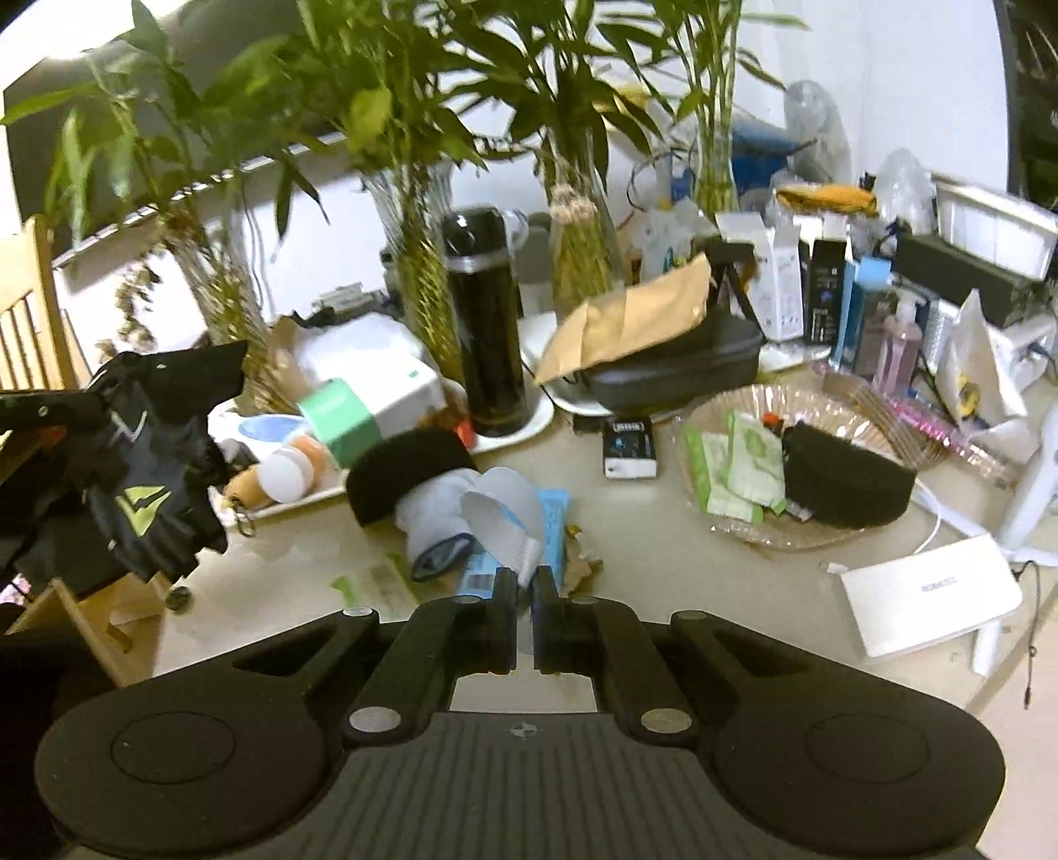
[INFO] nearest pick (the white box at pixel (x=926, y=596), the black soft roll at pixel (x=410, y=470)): the white box
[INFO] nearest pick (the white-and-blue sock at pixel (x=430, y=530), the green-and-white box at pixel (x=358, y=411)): the white-and-blue sock
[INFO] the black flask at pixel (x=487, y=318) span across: 5.7cm
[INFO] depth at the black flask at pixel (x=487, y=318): 44.5cm
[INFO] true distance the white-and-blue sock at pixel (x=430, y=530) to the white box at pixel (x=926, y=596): 37.4cm
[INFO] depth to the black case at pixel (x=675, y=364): 46.2cm
